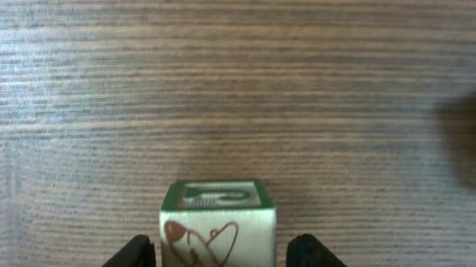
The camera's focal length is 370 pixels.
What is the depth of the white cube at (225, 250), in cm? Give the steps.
Real size ≈ 2.8 cm
Opposite edges: (162, 252), (275, 250)
Size in the image = √((275 - 162)² + (252 - 250)²) = 113 px
Depth = focal length · real size / size in the image = 370 · 2.8 / 113 = 9.2 cm
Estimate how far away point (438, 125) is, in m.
0.121
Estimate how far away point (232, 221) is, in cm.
8.8
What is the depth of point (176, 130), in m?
0.120
